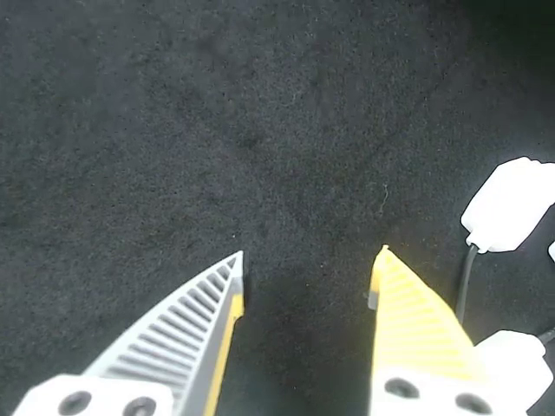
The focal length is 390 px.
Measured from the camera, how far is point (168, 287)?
170 millimetres

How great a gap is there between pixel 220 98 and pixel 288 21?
63 mm

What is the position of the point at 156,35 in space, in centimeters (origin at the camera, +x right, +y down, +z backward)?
(-5.5, -8.3, -19.6)

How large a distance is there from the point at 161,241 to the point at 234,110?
7.4cm

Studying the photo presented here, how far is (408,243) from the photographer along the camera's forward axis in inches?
8.10

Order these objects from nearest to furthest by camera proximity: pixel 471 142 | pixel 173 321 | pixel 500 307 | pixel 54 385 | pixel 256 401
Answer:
pixel 54 385
pixel 173 321
pixel 256 401
pixel 500 307
pixel 471 142

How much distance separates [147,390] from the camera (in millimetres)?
72

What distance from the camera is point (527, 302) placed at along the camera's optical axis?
0.713 ft

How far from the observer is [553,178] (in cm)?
19.7

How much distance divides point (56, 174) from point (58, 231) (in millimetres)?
25

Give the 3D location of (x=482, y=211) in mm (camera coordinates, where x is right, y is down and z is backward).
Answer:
(114, 4, -211)

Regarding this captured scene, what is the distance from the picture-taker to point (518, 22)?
0.266 meters

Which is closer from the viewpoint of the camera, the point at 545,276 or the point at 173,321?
the point at 173,321

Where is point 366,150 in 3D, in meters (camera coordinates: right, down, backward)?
(0.053, -0.028, -0.212)

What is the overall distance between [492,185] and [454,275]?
0.180ft

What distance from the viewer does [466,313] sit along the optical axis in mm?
206

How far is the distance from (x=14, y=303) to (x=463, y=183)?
22.7 cm

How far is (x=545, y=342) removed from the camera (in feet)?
0.702

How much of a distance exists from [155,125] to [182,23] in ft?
0.188

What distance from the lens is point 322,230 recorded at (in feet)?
0.638

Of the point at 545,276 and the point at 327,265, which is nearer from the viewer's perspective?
the point at 327,265

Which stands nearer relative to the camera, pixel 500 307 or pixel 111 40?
pixel 111 40

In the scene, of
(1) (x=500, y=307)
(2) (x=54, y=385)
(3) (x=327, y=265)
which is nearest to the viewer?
(2) (x=54, y=385)
